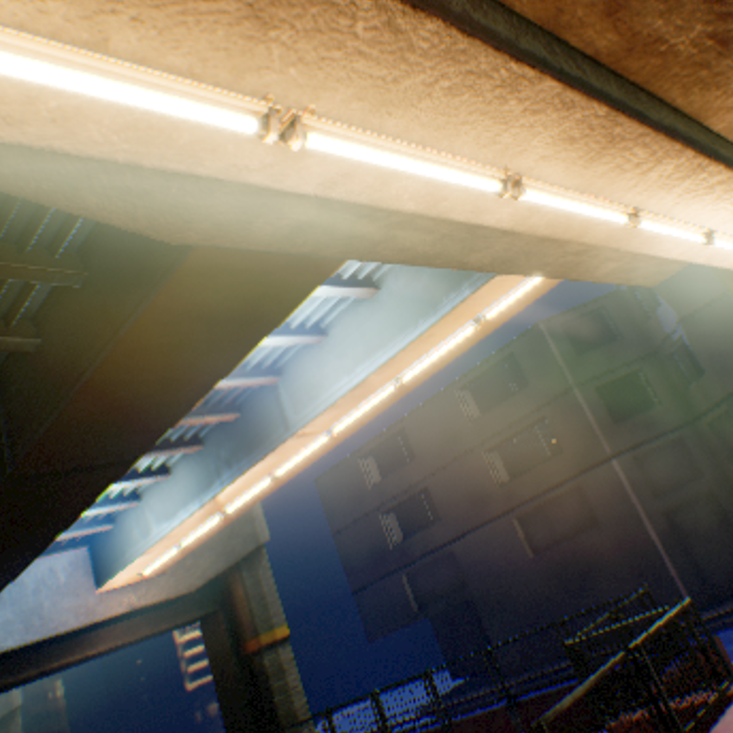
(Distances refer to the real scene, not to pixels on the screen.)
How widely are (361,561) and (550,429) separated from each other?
13140mm

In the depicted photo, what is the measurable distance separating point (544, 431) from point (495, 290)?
18.9 metres

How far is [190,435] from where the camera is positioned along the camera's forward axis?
1723cm

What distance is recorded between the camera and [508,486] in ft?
98.2

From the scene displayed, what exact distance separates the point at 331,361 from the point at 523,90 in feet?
33.1

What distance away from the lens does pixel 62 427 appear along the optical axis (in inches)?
402

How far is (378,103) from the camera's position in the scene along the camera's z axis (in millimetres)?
3829

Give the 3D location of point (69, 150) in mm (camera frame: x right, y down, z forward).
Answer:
(-1470, -1093, 3385)

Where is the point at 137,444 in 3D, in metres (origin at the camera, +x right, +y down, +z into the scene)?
(-3.74, 1.17, 11.96)

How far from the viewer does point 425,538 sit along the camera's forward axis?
3354cm

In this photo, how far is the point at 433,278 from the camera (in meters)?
12.0

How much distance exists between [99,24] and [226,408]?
13804mm

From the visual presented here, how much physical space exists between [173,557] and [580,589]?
51.0ft

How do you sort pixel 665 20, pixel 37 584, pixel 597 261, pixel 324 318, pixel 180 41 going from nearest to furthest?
pixel 180 41, pixel 665 20, pixel 597 261, pixel 324 318, pixel 37 584

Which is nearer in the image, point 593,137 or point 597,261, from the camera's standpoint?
point 593,137

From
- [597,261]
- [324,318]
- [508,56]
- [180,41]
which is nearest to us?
[180,41]

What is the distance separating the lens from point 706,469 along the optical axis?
26.0 meters

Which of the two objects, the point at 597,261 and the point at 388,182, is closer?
the point at 388,182

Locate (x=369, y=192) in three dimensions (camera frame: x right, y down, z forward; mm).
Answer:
(31, -1241, 4686)

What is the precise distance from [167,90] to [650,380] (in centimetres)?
2707

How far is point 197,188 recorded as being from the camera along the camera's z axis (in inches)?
198

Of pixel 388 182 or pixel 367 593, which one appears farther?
pixel 367 593

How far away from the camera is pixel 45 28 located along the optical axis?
271 centimetres
